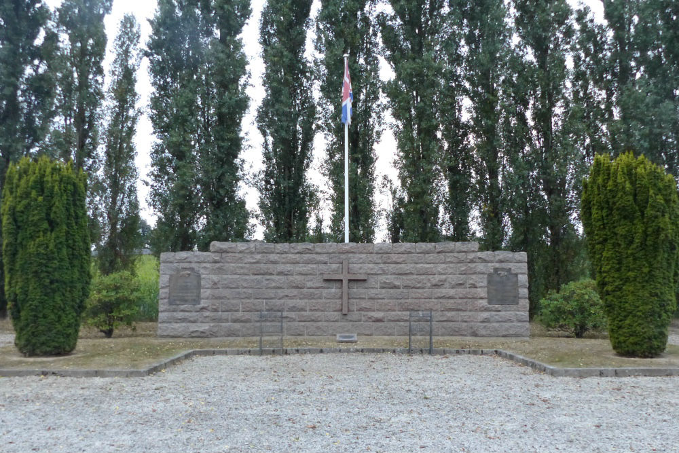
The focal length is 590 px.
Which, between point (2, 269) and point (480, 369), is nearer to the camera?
point (480, 369)

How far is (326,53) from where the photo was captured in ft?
59.1

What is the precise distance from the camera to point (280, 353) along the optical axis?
10258mm

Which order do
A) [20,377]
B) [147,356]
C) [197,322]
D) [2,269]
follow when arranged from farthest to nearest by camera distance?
[2,269] > [197,322] > [147,356] > [20,377]

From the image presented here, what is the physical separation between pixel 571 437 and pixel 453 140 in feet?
46.7

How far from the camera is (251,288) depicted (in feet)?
41.3

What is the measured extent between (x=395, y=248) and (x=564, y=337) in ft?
13.6

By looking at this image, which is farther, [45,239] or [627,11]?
[627,11]

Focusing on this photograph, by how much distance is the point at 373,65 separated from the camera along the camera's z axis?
1862 cm

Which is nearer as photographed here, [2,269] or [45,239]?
[45,239]

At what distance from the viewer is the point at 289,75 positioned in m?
18.5

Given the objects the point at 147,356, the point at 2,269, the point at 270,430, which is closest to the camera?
the point at 270,430

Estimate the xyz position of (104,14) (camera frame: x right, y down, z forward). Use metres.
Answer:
(-7.26, -6.54, 18.12)

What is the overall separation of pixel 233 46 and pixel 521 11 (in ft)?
29.4

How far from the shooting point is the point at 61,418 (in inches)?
212

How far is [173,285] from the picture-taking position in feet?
40.7

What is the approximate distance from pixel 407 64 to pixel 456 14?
8.25 feet

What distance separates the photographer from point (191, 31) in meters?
18.5

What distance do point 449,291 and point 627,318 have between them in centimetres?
416

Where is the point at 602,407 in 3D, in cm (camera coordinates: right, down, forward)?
(264, 181, 590)

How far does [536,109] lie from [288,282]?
31.8ft

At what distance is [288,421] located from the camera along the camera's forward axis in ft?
17.2

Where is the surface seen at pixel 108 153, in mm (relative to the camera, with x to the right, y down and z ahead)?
(-7062, -2219, 17938)
